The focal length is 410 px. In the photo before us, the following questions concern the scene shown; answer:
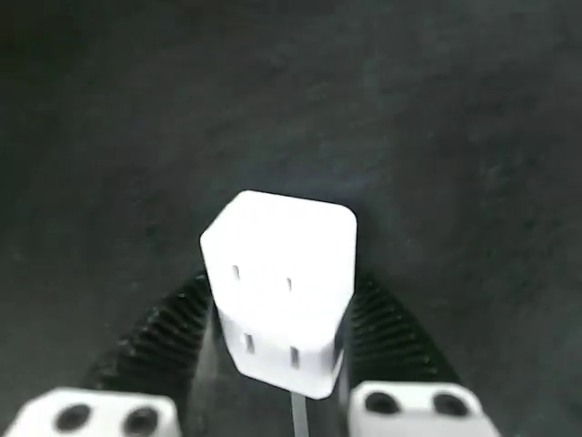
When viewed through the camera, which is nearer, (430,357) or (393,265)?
(430,357)

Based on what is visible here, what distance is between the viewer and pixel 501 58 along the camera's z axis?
0.295ft

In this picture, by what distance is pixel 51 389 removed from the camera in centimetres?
13.3

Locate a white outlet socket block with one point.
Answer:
(283, 272)

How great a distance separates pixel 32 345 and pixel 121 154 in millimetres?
71

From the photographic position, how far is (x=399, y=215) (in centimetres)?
10.6

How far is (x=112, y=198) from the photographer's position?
10.4 cm

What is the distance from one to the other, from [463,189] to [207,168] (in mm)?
63

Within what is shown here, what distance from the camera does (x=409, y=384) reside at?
0.267 feet

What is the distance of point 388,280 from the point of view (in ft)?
0.376

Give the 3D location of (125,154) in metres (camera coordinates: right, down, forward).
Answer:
(-0.038, -0.014, 0.099)

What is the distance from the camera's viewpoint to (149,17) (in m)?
0.086

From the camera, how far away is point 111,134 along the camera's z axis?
3.82 inches

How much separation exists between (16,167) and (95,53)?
1.41 inches

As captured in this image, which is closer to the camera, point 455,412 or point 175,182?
point 455,412

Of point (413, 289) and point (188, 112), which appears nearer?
point (188, 112)

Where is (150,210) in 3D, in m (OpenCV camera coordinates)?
(-0.035, 0.000, 0.105)

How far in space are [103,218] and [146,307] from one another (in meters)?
0.029
